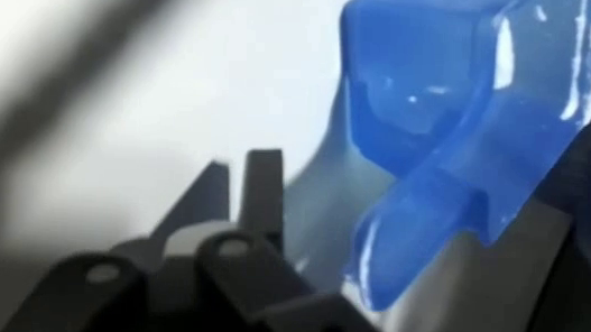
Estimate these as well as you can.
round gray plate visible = no
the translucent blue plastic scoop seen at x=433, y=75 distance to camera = 18.2 centimeters
